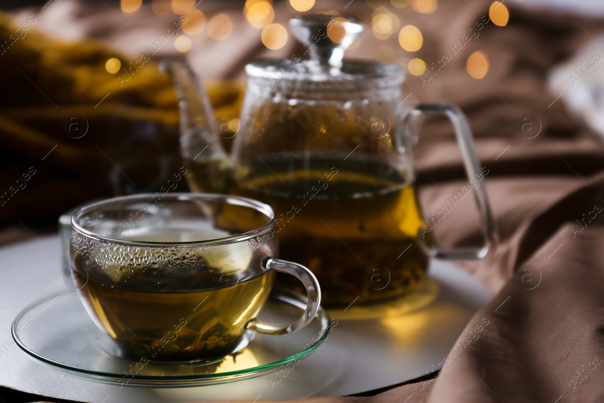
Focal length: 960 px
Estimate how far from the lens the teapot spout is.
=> 58.2 centimetres.
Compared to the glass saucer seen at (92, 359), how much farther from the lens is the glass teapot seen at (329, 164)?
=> 8.3 centimetres.
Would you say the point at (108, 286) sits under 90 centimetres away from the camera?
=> Yes.
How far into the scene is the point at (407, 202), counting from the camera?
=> 53.2 centimetres.
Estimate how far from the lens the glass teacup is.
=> 42.8 centimetres.
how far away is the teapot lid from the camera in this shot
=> 52.3 centimetres.
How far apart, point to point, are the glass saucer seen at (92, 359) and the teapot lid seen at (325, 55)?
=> 20.4 centimetres.
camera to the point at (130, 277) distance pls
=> 43.0 centimetres.
